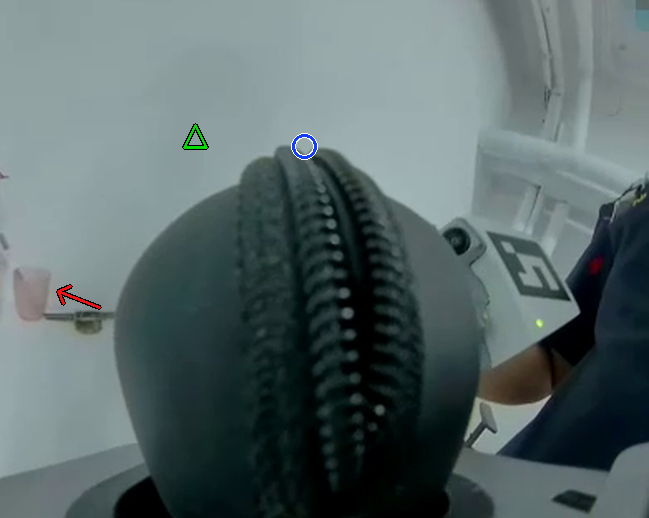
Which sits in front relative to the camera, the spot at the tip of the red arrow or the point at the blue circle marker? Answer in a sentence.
From the camera's viewpoint, the closer of the spot at the tip of the red arrow and the point at the blue circle marker is the spot at the tip of the red arrow.
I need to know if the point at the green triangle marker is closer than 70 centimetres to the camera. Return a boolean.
True
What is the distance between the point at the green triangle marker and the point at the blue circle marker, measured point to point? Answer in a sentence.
Measured in 3D, the distance from the point at the green triangle marker to the point at the blue circle marker is 28.6 centimetres.
